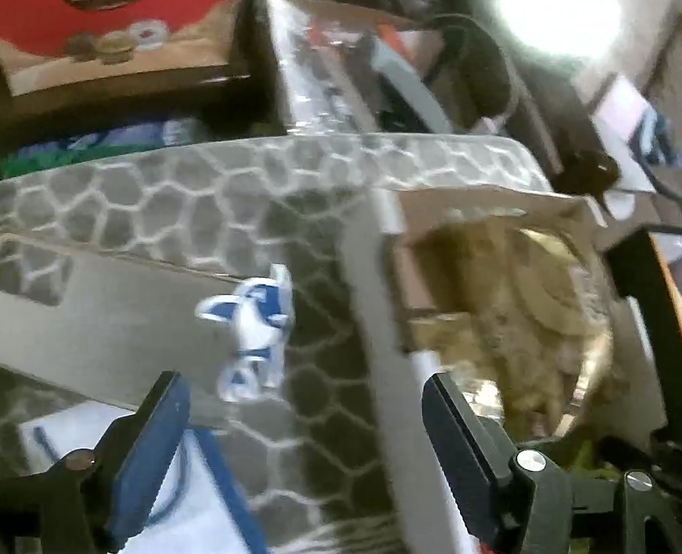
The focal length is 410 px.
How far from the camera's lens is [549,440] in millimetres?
179

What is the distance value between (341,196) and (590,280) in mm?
160

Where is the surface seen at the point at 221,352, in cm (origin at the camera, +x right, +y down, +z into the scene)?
(-5.9, 3.8, 19.5)

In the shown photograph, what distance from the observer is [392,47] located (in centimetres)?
60.6

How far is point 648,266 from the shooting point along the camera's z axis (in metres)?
0.294

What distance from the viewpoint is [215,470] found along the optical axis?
0.171m

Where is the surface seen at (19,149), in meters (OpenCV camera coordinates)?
(-0.467, -0.190, 0.439)

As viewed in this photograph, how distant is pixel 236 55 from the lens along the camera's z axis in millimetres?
530

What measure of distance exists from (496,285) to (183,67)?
51.0cm

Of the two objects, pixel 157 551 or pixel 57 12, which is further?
pixel 57 12

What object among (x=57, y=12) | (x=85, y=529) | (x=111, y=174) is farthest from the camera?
(x=57, y=12)

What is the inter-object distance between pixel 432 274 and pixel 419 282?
0.039 ft

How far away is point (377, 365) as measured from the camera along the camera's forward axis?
0.200 metres

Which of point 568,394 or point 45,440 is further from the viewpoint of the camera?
point 568,394

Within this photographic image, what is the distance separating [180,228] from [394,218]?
0.382 ft

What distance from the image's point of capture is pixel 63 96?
1.367 feet

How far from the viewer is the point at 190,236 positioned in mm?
212

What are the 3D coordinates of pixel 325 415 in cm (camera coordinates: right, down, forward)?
(-0.7, 7.0, 19.9)

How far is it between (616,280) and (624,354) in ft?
0.459

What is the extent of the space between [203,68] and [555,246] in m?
0.513

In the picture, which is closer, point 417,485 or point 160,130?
point 417,485

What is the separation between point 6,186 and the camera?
18.3cm

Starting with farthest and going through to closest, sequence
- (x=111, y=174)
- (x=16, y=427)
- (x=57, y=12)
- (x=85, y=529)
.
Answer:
1. (x=57, y=12)
2. (x=111, y=174)
3. (x=16, y=427)
4. (x=85, y=529)
